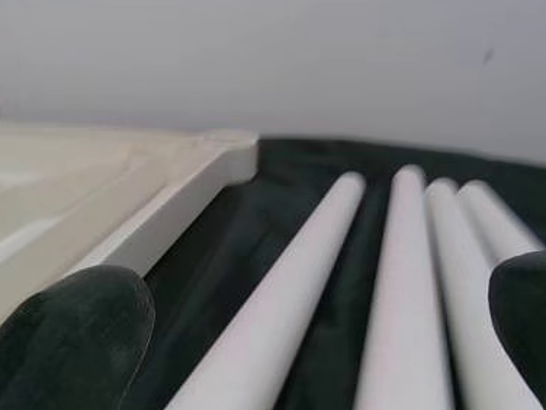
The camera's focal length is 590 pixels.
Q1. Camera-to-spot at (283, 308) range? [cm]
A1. 25.3 cm

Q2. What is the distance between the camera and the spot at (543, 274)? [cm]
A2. 8.6 cm

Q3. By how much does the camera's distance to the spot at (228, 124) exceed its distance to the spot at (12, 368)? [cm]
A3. 49.9 cm

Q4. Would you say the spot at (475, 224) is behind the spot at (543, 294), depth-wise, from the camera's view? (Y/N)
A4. Y

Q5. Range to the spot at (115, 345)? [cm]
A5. 8.2 cm

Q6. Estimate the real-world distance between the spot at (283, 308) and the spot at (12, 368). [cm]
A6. 19.5 cm

